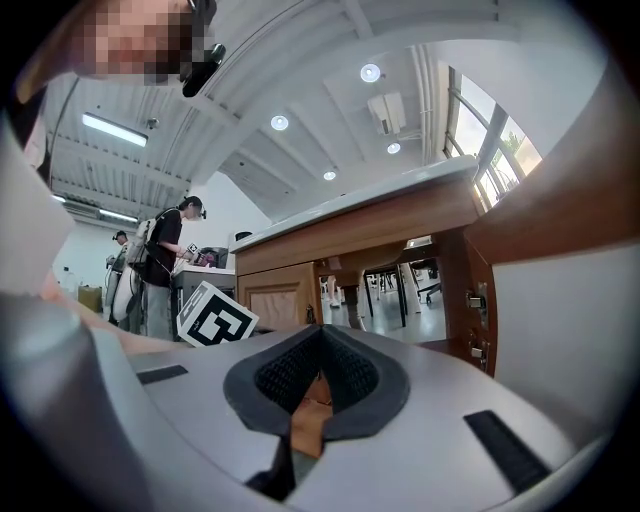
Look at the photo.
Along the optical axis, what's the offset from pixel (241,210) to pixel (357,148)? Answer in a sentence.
Along the optical axis, pixel (357,148) is offset behind pixel (241,210) by 1.92 m.
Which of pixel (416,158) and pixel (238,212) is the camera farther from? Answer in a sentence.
Measured from the camera, the farther of pixel (416,158) and pixel (238,212) is pixel (416,158).
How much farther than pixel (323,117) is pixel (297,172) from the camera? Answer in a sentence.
Along the optical axis, pixel (297,172) lies beyond pixel (323,117) by 2.94 m.
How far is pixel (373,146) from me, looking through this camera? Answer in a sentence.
Looking through the camera, pixel (373,146) is about 5.67 m away.
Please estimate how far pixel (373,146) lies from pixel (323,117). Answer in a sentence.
The direct distance between pixel (373,146) and pixel (323,117) works out to 2.52 m.
